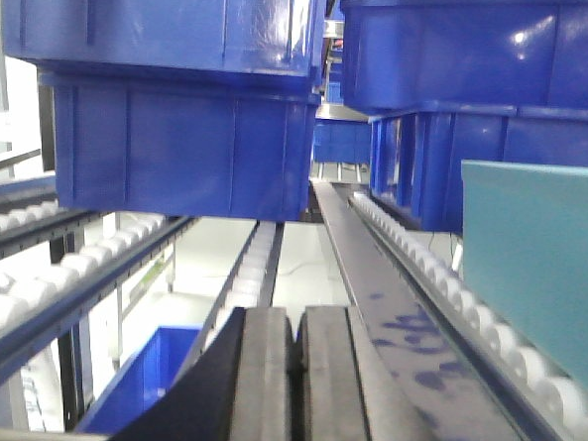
distance from camera to the teal bin at (539, 269)?
(A) 17.8 cm
(B) 29.9 cm
Answer:
B
How much distance separates the camera from the roller track at (425, 265)?
(A) 97.6 cm
(B) 180.2 cm
(C) 52.9 cm
(D) 28.7 cm
Answer:
C
Say the depth of the flat grey rail at (377, 309).
(A) 33.9 cm
(B) 63.7 cm
Answer:
A
Quick check: how far is the roller track at (425, 265) from the flat grey rail at (377, 309)?
(A) 20.8 cm
(B) 45.2 cm
Answer:
A
